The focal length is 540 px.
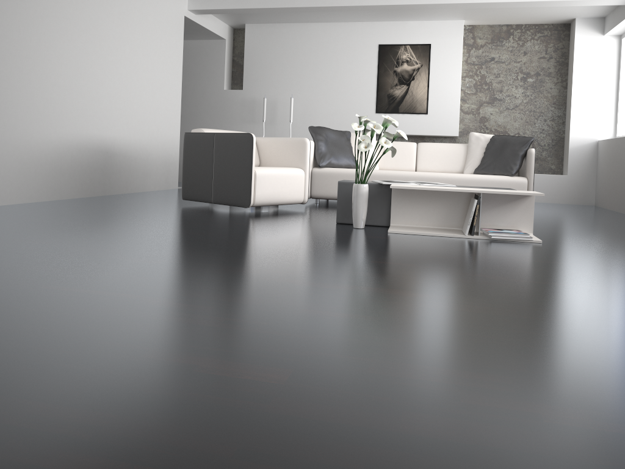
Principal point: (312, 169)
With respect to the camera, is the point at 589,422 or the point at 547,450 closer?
the point at 547,450

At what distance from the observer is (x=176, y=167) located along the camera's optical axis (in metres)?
6.99

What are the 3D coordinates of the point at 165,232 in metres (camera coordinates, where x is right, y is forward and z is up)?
(-0.88, 3.19, -0.37)

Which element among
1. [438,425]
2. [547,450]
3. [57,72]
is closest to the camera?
[547,450]

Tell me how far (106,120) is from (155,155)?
41.8 inches

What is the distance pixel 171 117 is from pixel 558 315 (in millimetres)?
5800

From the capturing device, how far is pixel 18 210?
12.9 ft

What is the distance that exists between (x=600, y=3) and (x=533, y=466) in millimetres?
6428

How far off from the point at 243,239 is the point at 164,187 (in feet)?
12.9

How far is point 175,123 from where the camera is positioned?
6918mm

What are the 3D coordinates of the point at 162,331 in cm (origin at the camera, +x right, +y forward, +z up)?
(-40, 143, -43)

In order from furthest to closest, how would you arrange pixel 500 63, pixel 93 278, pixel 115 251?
pixel 500 63, pixel 115 251, pixel 93 278

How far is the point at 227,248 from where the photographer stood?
107 inches

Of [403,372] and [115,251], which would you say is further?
[115,251]

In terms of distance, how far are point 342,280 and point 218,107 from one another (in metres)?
6.65

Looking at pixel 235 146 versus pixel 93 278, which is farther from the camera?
pixel 235 146

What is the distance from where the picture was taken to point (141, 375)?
1.15 metres

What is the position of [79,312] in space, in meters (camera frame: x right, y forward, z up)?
(-0.68, 1.56, -0.42)

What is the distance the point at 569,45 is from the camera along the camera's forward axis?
7494 mm

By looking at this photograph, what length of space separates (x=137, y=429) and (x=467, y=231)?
113 inches

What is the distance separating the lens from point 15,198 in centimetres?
437

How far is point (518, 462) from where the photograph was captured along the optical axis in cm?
87

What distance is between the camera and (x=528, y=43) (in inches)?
300
